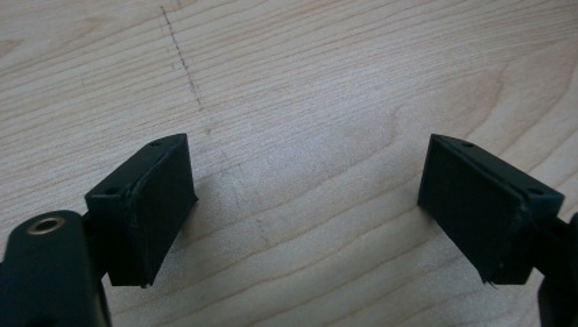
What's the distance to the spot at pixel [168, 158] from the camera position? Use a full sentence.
Looking through the camera, the spot at pixel [168, 158] is about 7.9 cm away.

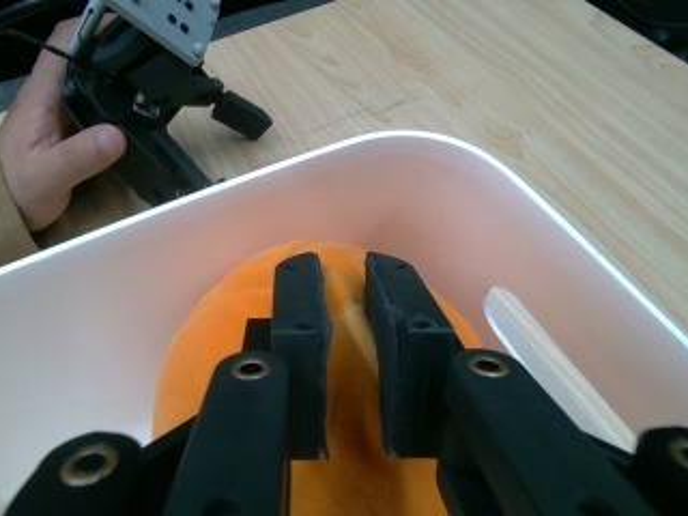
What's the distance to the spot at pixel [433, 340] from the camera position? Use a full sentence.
Looking through the camera, the spot at pixel [433, 340] is about 7.9 cm away.

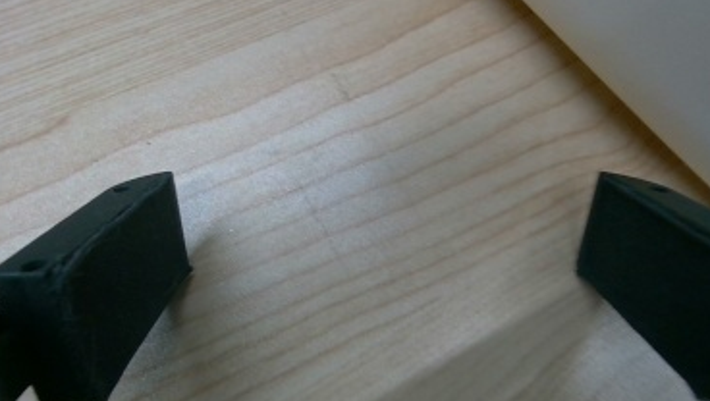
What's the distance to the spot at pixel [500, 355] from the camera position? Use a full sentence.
Looking through the camera, the spot at pixel [500, 355] is about 8.9 cm away.

